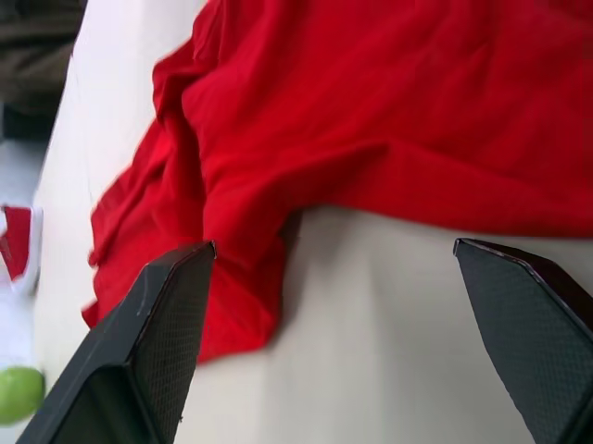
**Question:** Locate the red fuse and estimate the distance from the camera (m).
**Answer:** No red fuse in view

**Question:** Does the photo show a pale table? Write 1 for yes and 0 for no.
**Answer:** 1

